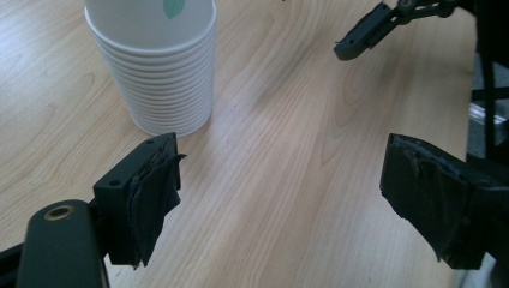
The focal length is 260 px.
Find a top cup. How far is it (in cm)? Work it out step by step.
Location: (149, 28)
Edge pixels: (91, 28), (211, 28)
Apparent size = 211 − 91 = 120 px
Physical size ≈ 6.3 cm
Distance from the camera = focal length × physical size ÷ apparent size = 260 × 6.3 ÷ 120 = 13.7 cm
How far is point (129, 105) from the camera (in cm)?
19.5
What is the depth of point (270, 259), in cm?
18.7
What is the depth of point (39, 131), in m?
0.204
